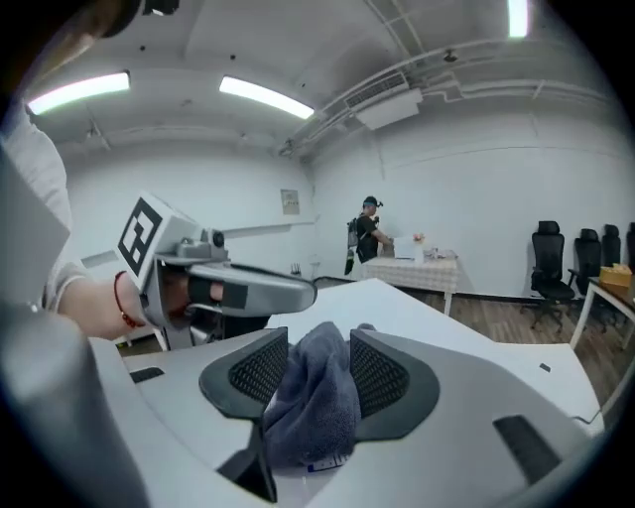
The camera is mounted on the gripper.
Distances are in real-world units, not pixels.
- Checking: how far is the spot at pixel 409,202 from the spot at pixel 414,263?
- Approximately 1.20m.
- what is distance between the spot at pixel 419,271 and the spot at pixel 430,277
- Best guess: 0.12m.
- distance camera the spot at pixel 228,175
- 2.26m.
